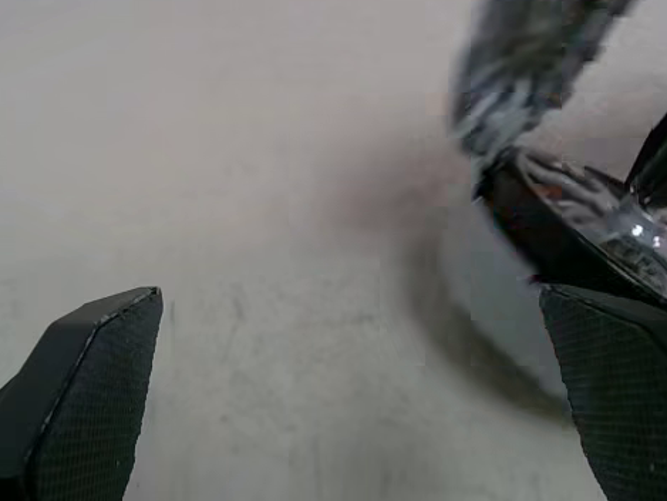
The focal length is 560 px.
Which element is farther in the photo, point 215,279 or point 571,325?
point 215,279

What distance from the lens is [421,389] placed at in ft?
0.551

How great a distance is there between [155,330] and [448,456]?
0.094m

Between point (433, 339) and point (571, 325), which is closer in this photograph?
point (571, 325)

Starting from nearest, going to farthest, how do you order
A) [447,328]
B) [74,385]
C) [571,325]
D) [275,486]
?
1. [74,385]
2. [571,325]
3. [275,486]
4. [447,328]

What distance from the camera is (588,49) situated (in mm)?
148

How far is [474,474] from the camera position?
0.495 ft

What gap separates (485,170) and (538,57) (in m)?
0.032

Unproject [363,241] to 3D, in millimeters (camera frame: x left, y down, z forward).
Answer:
(-11, -3, 206)

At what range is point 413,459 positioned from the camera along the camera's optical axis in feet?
0.499

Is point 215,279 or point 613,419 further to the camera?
point 215,279

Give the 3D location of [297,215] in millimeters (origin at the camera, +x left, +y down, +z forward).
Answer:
(13, -13, 210)

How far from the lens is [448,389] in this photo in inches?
6.64

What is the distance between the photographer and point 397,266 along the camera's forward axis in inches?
7.90

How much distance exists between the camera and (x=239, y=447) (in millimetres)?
147

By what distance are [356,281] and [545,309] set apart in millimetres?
94

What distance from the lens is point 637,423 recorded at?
7.7 centimetres

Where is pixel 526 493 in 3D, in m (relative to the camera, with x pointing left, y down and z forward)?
(-0.050, 0.064, 0.149)

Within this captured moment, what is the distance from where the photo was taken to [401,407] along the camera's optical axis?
16.3 cm

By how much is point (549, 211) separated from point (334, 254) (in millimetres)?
77

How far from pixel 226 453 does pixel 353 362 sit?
0.047 m

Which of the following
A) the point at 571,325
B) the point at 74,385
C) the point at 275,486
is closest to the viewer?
the point at 74,385

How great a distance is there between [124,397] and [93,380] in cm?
1.2
